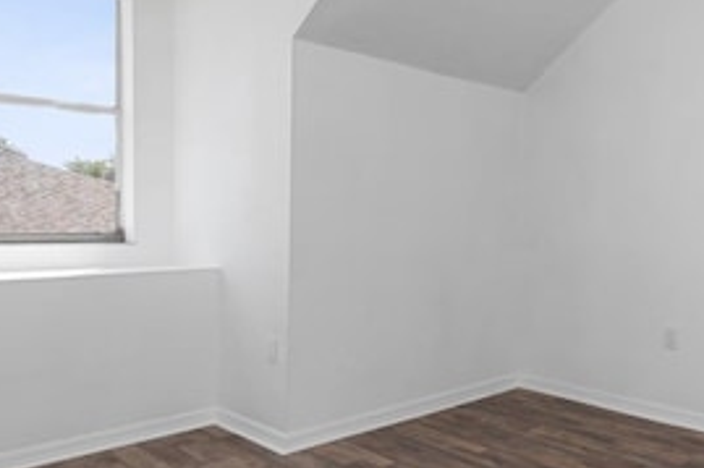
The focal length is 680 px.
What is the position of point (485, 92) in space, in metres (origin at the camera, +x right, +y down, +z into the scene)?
(0.86, -0.90, 4.20)

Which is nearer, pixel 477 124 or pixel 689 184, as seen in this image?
pixel 689 184

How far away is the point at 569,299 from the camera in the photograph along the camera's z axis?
408 cm

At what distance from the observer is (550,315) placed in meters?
4.21

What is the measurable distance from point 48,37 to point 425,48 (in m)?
2.04

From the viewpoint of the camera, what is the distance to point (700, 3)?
3314mm

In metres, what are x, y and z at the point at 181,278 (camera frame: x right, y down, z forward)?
(-0.83, 0.23, 3.86)

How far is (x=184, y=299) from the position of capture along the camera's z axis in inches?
152

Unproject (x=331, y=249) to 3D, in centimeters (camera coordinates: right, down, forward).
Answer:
(-7, 8, 357)

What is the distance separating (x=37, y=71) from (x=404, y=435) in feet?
9.05

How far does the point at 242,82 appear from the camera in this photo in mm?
3773

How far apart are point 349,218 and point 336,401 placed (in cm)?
94

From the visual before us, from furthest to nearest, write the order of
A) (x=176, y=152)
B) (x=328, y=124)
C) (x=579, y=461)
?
(x=176, y=152) → (x=328, y=124) → (x=579, y=461)

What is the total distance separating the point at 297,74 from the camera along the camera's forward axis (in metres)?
3.43

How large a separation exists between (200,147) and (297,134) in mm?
915

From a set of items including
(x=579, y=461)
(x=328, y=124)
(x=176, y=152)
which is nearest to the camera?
(x=579, y=461)

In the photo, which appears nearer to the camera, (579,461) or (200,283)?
(579,461)

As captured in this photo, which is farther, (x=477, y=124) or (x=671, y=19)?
(x=477, y=124)

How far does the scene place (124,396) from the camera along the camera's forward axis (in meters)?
3.69

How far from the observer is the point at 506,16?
12.2ft

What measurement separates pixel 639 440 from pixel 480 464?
0.87 meters

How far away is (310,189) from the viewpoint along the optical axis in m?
3.48

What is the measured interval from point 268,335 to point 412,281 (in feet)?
2.75
